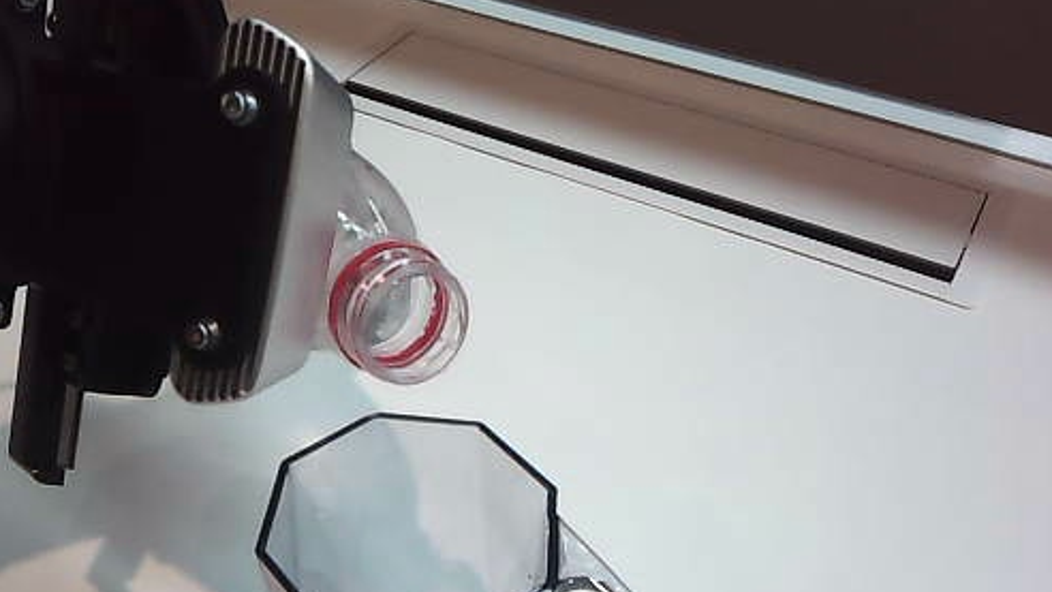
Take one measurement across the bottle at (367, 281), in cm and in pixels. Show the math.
Real size ≈ 2.6 cm
Opposite edges: (328, 308), (422, 245)
Size in pixels = √((422 - 328)² + (308 - 245)²) = 113 px
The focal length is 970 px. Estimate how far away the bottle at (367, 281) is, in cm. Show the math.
Distance = focal length × real size / size in pixels = 970 × 2.6 / 113 = 22.3 cm
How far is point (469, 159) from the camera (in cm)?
56.5
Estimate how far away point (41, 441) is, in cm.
26.4
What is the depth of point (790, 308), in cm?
46.9
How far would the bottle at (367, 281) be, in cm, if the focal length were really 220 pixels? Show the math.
Distance = focal length × real size / size in pixels = 220 × 2.6 / 113 = 5.1 cm
